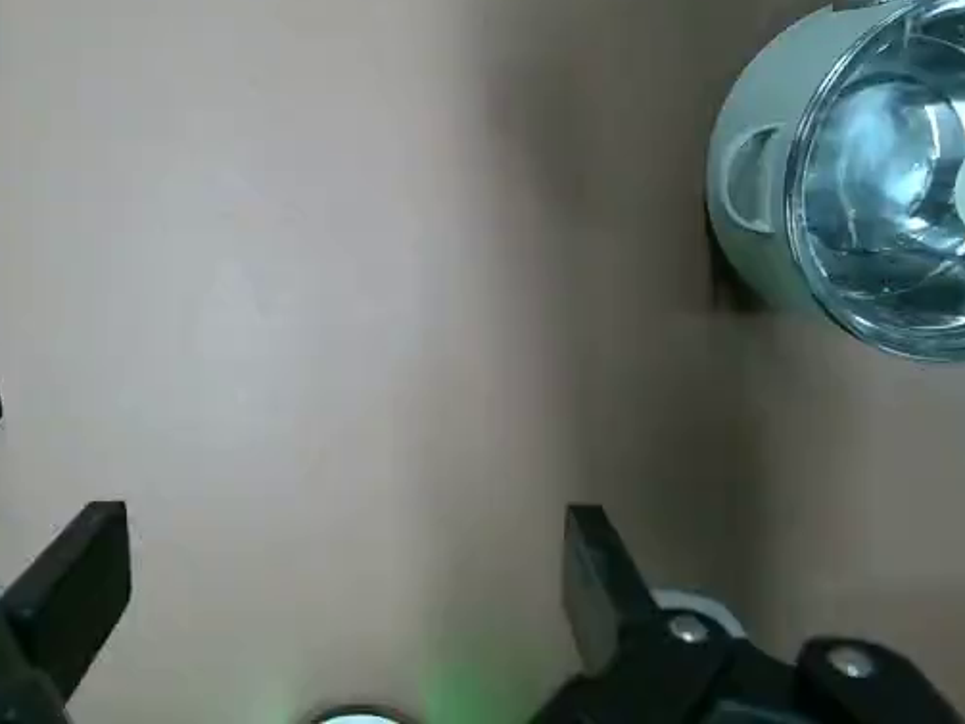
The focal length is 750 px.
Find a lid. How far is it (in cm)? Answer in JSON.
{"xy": [893, 177], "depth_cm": 55.4}
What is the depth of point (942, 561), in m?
0.67
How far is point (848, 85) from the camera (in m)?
0.54
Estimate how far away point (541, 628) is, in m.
0.68
